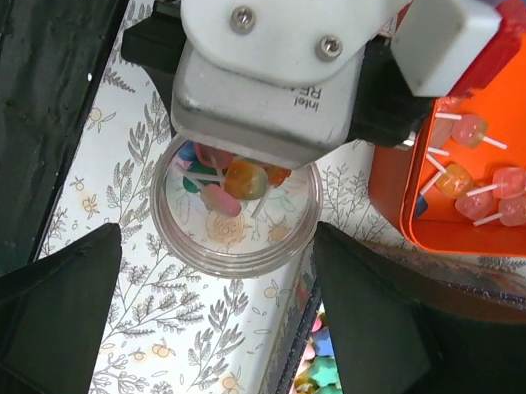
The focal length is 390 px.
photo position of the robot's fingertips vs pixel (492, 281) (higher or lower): higher
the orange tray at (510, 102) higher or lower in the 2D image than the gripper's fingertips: higher
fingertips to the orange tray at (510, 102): 22.3 centimetres
